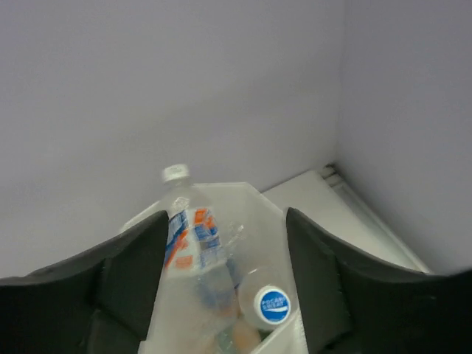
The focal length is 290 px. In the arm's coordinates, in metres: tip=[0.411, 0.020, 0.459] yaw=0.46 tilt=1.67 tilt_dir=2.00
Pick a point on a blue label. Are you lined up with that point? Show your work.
Blue label: pixel (274, 302)
Where the gripper would land, going straight down: (274, 319)
Offset right in the image ~ 0.002 m
Offset up in the image ~ 0.013 m
Image right, in the arm's axes = (cos(yaw), sin(yaw)) = (cos(0.46), sin(0.46)) = (0.896, 0.444)
Image up, in the arm's axes = (-sin(yaw), cos(yaw)) = (-0.444, 0.896)
Move = offset right * image right + offset up * image up = 0.002 * (0.896, 0.444) + 0.013 * (-0.444, 0.896) = (-0.004, 0.013) m
Target = tip + move = (0.411, 0.020) + (-0.004, 0.013) = (0.407, 0.033) m
Length of the move = sqrt((-0.004)**2 + 0.013**2) = 0.014 m
Lined up (within 0.02 m)? 0.014 < 0.02, so yes
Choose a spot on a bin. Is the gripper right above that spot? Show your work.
Bin: pixel (238, 203)
Where the gripper would land, going straight down: (274, 319)
Offset right in the image ~ -0.035 m
Offset up in the image ~ 0.153 m
Image right, in the arm's axes = (cos(yaw), sin(yaw)) = (cos(0.46), sin(0.46)) = (0.896, 0.444)
Image up, in the arm's axes = (-sin(yaw), cos(yaw)) = (-0.444, 0.896)
Move = offset right * image right + offset up * image up = -0.035 * (0.896, 0.444) + 0.153 * (-0.444, 0.896) = (-0.099, 0.122) m
Target = tip + move = (0.411, 0.020) + (-0.099, 0.122) = (0.312, 0.142) m
Length of the move = sqrt((-0.099)**2 + 0.122**2) = 0.157 m
Lined up (within 0.02 m)? 0.157 >= 0.02, so no
